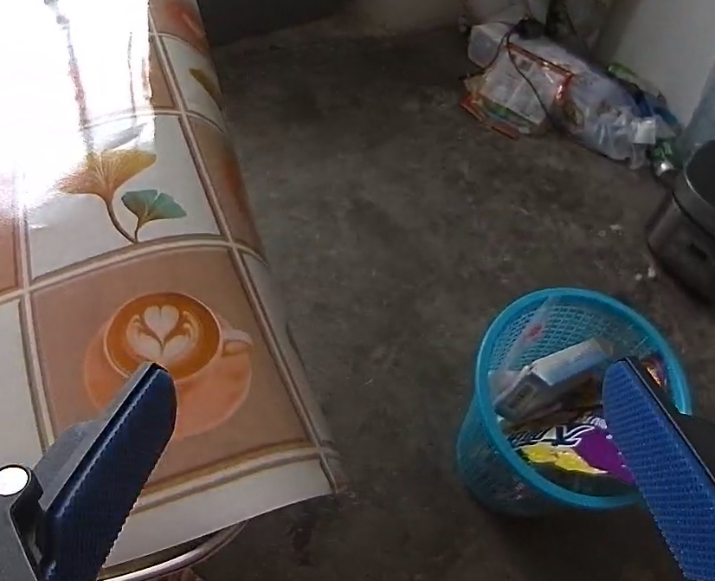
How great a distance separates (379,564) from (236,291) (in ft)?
1.650

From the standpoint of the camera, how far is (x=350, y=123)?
106.1cm

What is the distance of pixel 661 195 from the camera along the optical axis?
1.061 metres

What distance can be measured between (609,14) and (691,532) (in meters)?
1.649

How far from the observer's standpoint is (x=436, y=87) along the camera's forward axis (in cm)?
118.7

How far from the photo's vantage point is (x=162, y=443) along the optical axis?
0.108 m

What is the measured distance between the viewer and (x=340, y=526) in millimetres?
614

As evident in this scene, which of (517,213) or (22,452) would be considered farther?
(517,213)

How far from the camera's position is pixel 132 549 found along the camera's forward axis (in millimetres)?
148

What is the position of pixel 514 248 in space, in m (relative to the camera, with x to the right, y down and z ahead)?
(0.277, -0.070, 0.910)

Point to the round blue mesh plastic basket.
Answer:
(560,397)

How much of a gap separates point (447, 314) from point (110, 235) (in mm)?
645

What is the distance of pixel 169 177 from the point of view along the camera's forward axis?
0.814ft

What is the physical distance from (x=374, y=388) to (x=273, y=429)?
54.9 cm

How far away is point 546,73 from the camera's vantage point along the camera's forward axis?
43.83 inches

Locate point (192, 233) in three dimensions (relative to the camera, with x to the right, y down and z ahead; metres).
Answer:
(-0.074, -0.024, 0.232)

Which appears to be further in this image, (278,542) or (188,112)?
(278,542)

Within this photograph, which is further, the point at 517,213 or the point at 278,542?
the point at 517,213
